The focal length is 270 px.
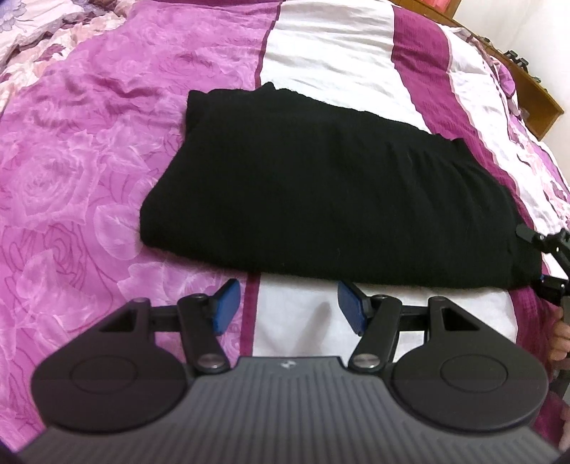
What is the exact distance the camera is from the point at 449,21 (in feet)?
5.091

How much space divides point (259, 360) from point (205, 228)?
0.417 feet

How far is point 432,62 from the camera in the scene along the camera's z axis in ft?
1.767

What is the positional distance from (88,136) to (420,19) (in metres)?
0.818

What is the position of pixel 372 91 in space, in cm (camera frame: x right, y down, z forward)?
(14.6, -22.3, 41.1)

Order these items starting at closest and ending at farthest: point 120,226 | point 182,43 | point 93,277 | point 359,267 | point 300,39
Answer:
point 93,277 → point 120,226 → point 359,267 → point 182,43 → point 300,39

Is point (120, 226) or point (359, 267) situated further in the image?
point (359, 267)

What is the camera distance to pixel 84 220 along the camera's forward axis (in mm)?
155

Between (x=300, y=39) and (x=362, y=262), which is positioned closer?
(x=362, y=262)

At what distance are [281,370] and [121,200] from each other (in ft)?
0.601

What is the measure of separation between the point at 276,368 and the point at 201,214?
13.9 cm

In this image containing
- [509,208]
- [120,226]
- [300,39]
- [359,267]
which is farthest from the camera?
[300,39]

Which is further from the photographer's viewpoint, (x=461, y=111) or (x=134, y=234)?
(x=461, y=111)

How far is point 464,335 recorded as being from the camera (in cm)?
6.1

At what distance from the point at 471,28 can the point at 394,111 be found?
2856mm

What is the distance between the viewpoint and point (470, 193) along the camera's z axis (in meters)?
0.291

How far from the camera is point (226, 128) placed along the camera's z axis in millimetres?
216

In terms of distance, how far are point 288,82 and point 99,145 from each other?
275mm

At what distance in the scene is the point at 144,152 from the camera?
0.213 m

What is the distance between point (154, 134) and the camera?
9.05 inches

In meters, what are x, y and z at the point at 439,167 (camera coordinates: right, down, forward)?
(0.190, -0.066, 0.293)

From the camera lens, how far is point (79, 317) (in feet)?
0.404

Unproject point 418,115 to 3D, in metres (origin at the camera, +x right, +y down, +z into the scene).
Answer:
(0.235, -0.189, 0.415)
